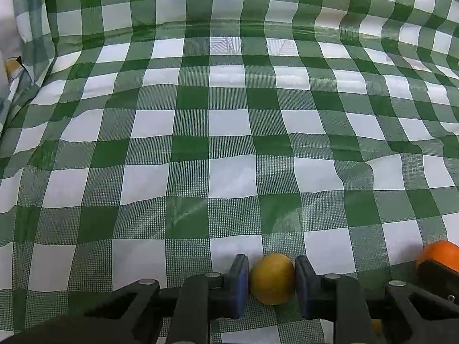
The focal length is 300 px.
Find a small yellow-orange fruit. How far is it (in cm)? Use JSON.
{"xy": [272, 278], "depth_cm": 14.2}
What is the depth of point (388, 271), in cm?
19.2
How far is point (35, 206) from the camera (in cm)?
15.6
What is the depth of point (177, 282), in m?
0.16
